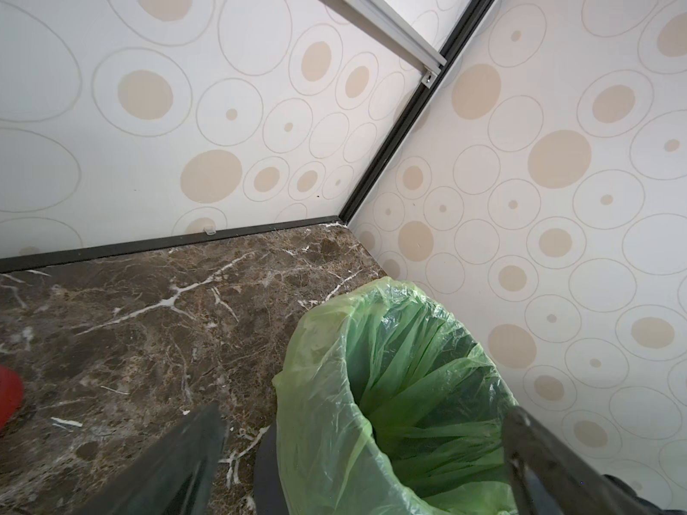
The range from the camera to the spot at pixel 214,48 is 37.2 centimetres.
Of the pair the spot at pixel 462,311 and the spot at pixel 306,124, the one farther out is the spot at pixel 462,311.
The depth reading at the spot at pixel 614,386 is 56.1 centimetres.
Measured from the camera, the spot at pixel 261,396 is 40.8 centimetres away.
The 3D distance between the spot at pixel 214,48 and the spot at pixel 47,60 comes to 16.1 centimetres.
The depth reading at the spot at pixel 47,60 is 29.3 centimetres.
